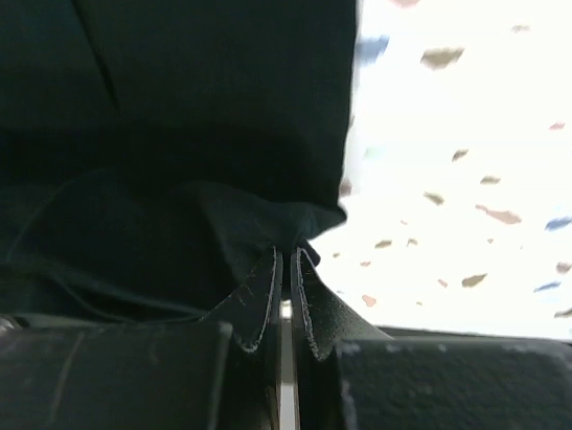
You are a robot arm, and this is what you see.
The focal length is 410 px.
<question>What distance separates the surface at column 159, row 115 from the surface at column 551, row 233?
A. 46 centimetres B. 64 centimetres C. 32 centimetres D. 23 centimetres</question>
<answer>D.</answer>
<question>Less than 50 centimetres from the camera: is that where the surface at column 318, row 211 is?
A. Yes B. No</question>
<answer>A.</answer>
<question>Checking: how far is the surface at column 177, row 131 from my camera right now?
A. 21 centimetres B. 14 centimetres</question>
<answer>A.</answer>
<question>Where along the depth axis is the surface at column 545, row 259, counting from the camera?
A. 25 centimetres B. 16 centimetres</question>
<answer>A.</answer>
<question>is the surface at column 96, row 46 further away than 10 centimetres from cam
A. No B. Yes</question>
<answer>B.</answer>
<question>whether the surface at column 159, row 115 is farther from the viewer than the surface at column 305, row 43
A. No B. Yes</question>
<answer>B.</answer>
